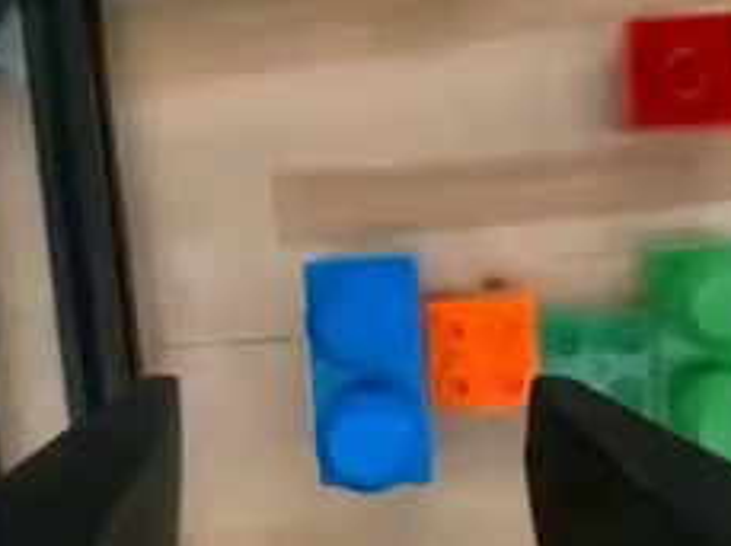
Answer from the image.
Estimate depth: the blue brick. I need it in cm. A rough figure will do. Just the number. 28
Estimate depth: the green group. I need it in cm. A rough figure will do. Just the number. 28
Estimate depth: the lone red cube @ (687, 71). I need it in cm. A rough figure will do. Just the number. 29
Estimate depth: the orange cube @ (477, 349). I need it in cm. A rough figure will do. Just the number. 31
Does the blue brick fit in 6.3 centimeters of space side to side? Yes.
How long is the blue brick please (cm)? A rough figure will do. Just the number. 6
I'm wondering how far the orange cube @ (477, 349) is from the green group @ (729, 330). I need it in cm. A rough figure will do. Just the number. 7
